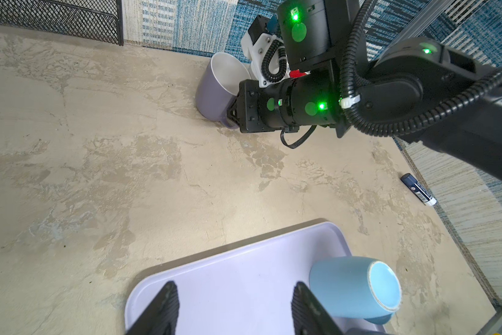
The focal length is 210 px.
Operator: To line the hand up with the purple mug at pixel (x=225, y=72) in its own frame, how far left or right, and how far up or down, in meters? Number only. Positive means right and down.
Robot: (-0.018, -0.077)
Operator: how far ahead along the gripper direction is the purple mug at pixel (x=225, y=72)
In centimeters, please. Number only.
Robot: 38.8
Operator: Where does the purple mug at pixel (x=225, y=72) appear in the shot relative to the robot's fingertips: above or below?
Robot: above
